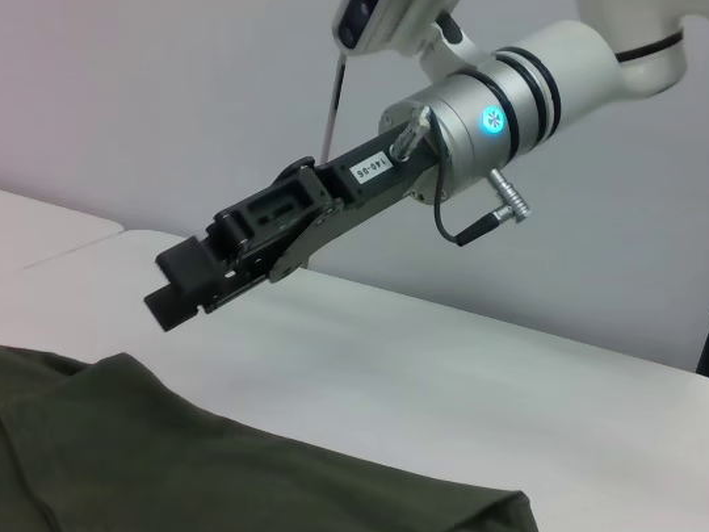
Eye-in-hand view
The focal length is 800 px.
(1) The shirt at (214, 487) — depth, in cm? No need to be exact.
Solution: About 40cm.
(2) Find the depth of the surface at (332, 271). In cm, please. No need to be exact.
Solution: About 81cm.
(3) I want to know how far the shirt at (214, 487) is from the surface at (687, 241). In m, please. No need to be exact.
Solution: About 0.52m.
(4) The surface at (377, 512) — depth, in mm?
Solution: About 401mm.
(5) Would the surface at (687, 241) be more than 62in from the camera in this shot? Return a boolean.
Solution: False
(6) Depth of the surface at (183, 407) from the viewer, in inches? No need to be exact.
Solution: About 17in.
